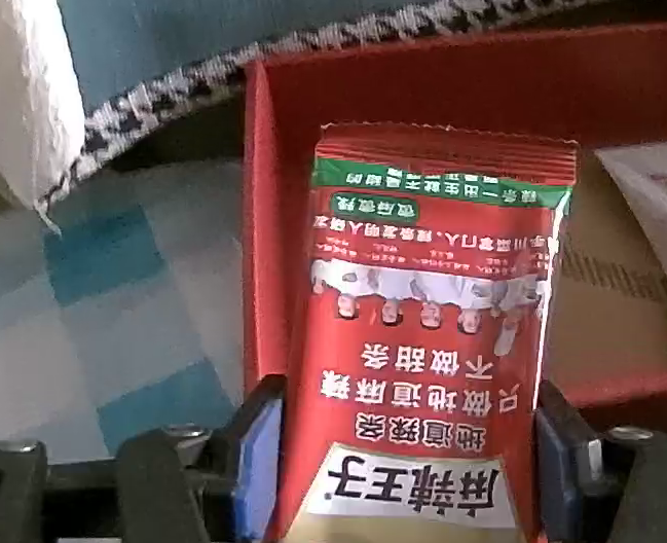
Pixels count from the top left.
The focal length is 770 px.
What's the straight distance from the spot at (167, 136) over to the spot at (481, 108) (m)? Number only.
Answer: 0.158
Ranking the spot at (481, 108) and the spot at (504, 469) by distance from the camera, which comes out farther?
Answer: spot at (481, 108)
Could you tell me how far apart the spot at (619, 121) and the spot at (289, 191) really are (m)? Number only.
Answer: 0.166
How far would I have to move to get from the spot at (285, 530) to the spot at (418, 220) in a straight line (m)? Number only.
Answer: 0.059
What's the depth to the spot at (418, 220) (m)? Number only.
Answer: 0.136
So how far away from us is the spot at (289, 191) in this picture (m)? Number only.
Answer: 0.351
What's the depth to the spot at (167, 136) (m)? Number only.
Answer: 0.378
